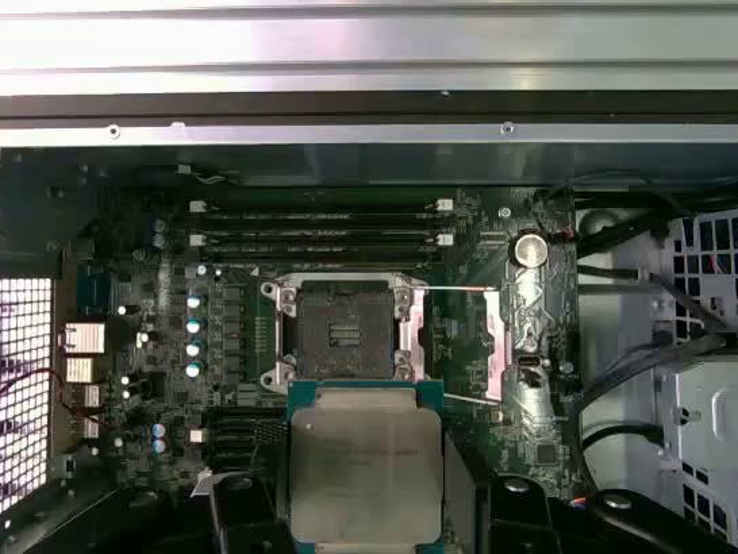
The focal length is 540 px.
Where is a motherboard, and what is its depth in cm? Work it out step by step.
Position in the image: (230, 293)
Edge pixels: (105, 337), (577, 343)
Size in pixels = √((577 − 105)² + (343 − 337)²) = 472 px
Real size ≈ 28.1 cm
Distance = focal length × real size ÷ size in pixels = 540 × 28.1 ÷ 472 = 32.1 cm
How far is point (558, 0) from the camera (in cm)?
36.2
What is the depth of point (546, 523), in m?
0.097
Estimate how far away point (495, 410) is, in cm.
32.3
